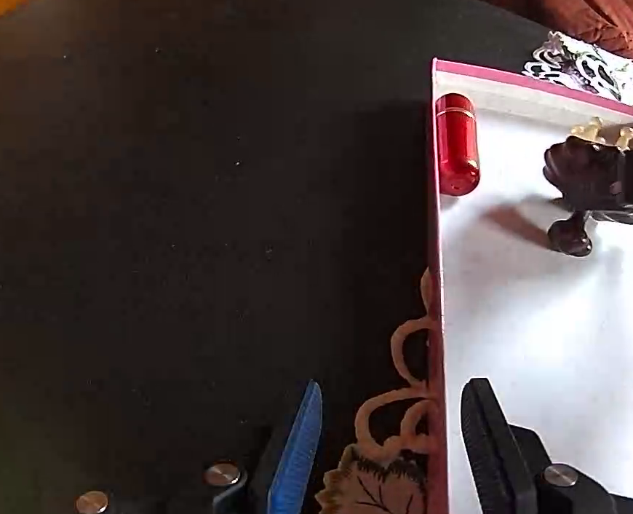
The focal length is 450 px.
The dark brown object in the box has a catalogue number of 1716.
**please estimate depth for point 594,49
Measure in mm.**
That's 333mm.

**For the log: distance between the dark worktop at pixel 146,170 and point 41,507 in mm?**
Roughly 183mm.

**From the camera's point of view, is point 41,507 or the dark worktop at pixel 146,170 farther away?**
The farther one is the dark worktop at pixel 146,170.

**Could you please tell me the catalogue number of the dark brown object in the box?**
The catalogue number of the dark brown object is 1716.

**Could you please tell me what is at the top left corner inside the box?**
A shiny red cylinder

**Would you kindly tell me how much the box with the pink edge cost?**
I'm sorry, but I can't tell its price from the photo.

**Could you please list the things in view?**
Gripper jaws, a dark table, a pink-edged box, a red cylinder, a dark brown figure-like object, lacy leaf-patterned decoration and reddish-brown fabric

